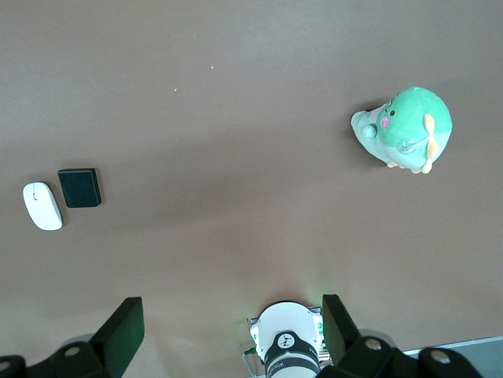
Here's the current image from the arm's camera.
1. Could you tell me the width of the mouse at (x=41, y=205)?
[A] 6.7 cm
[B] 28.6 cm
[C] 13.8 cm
[A]
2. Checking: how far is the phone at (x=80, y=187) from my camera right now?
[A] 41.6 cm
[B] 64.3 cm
[B]
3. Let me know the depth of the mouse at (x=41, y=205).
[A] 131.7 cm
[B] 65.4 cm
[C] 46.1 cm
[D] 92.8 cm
[B]
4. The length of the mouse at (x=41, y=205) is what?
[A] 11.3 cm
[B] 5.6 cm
[A]
